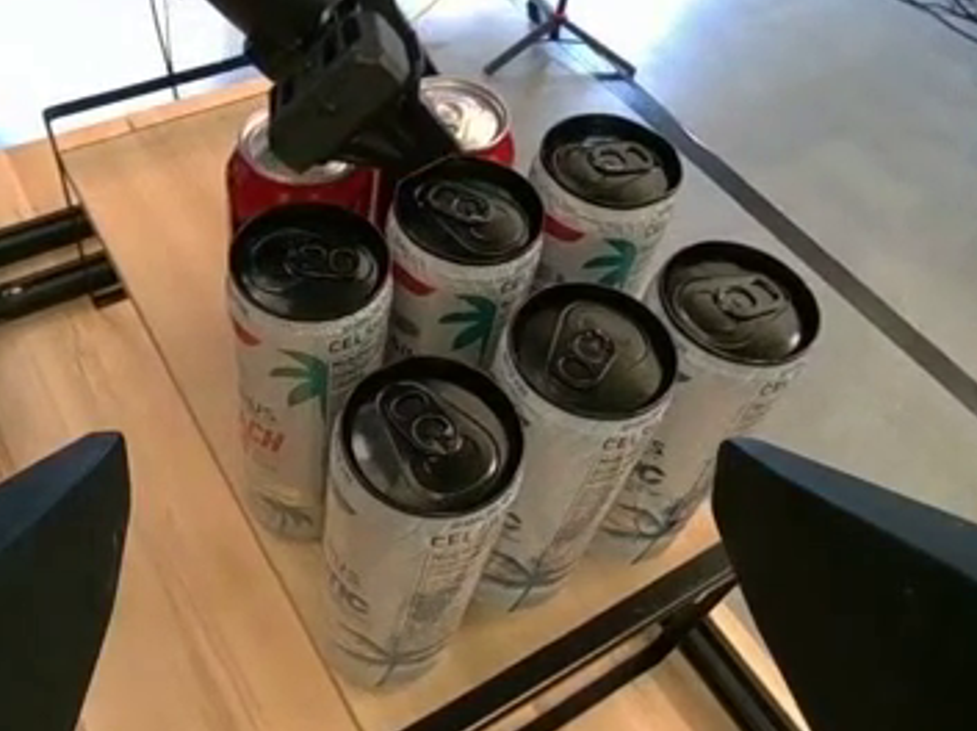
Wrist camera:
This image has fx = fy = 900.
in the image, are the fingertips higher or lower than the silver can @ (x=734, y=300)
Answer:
In the image, the fingertips appear lower than the silver can @ (x=734, y=300).
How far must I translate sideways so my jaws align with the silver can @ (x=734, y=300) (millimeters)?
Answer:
115 millimeters to the right.
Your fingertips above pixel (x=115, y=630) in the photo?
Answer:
Yes.
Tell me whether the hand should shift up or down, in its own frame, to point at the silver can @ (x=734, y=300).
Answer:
You'd move down.
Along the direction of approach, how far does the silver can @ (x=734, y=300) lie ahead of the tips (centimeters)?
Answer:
About 19 centimeters, forward only.
